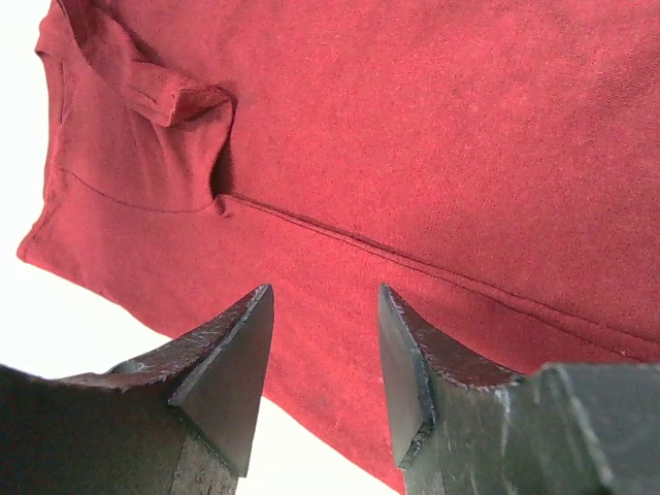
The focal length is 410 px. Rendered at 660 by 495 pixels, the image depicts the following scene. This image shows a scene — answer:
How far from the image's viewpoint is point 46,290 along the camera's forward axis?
1.368 feet

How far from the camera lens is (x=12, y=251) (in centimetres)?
45.6

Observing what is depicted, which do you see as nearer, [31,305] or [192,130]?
[192,130]

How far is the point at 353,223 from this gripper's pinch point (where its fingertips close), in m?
0.07

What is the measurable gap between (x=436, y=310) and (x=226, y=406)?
0.12m

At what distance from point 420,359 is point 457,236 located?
0.11 meters

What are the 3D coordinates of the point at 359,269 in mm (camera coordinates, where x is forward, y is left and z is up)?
(208, -11, -12)

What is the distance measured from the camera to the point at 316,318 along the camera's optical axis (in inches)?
8.88

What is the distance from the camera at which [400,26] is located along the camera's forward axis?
186 mm

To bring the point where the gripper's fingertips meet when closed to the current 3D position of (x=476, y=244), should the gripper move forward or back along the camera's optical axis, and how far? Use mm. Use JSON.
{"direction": "forward", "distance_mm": 27}

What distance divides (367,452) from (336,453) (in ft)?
0.07

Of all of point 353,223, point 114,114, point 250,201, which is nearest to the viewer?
point 353,223

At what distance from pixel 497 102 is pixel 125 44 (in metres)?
0.28

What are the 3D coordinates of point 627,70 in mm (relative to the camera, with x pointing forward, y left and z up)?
(143, -103, 62)

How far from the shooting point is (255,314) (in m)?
0.12

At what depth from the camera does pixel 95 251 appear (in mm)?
339

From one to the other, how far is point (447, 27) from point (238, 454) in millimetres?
180

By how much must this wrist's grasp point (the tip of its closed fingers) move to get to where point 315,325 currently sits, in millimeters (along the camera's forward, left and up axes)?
(77, 8, -26)

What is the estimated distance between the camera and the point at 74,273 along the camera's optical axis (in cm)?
36.2

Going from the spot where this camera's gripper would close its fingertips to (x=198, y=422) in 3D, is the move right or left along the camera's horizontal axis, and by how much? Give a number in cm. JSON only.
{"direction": "left", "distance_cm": 2.0}

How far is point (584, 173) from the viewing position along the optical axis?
0.15 metres

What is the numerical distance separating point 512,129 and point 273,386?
19.2 cm

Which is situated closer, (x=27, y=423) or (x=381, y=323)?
(x=27, y=423)

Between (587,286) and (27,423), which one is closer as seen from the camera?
(27,423)

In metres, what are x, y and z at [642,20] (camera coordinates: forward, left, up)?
(0.139, -0.105, 0.078)

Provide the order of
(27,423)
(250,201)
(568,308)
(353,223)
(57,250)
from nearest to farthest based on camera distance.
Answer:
(27,423), (568,308), (353,223), (250,201), (57,250)

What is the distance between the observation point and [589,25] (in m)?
0.15
